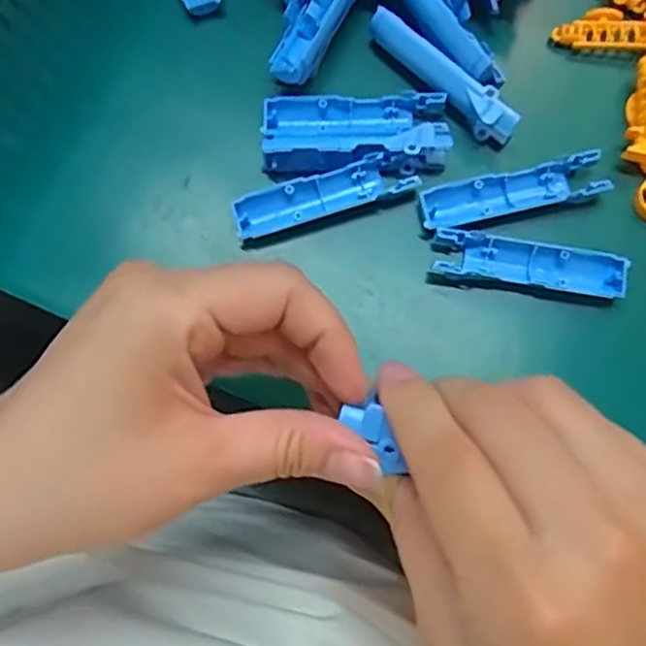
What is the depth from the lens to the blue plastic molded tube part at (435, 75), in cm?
29.9
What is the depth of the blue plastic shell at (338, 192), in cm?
29.1
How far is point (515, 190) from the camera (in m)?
0.286
